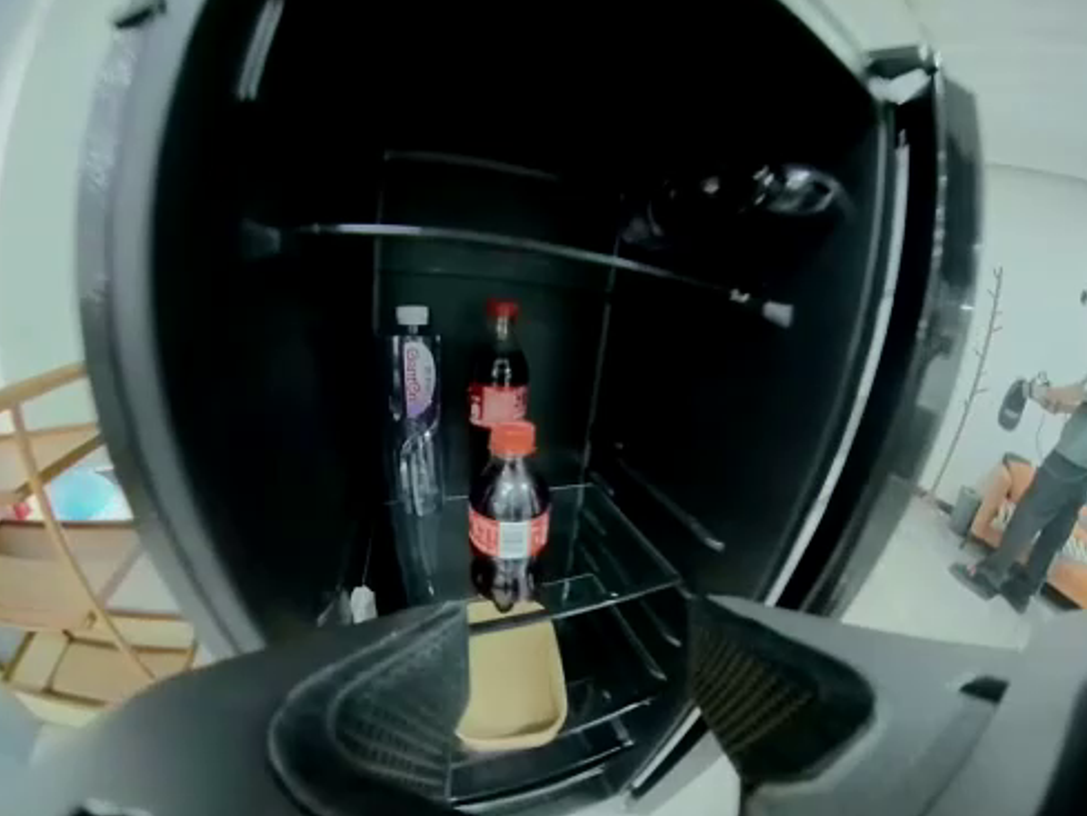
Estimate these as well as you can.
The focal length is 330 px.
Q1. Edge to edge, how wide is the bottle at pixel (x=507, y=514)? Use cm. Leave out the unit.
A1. 5.5

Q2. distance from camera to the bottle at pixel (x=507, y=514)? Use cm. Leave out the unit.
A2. 22.3

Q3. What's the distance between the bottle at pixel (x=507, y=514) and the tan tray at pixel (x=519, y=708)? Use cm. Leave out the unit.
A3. 23.3

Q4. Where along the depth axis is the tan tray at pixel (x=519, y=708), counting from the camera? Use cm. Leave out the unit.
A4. 29.0

